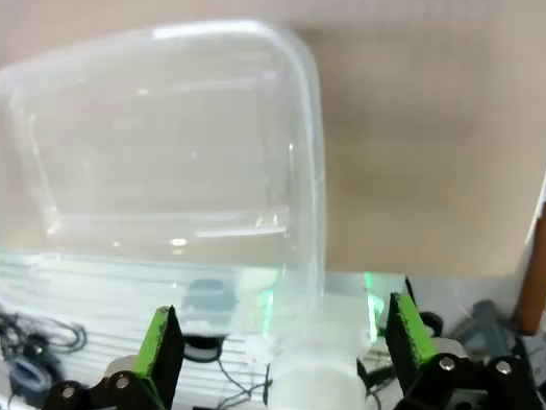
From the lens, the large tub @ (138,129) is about 31.0 cm away.
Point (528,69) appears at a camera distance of 24.5 cm.
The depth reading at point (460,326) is 143.9 cm.
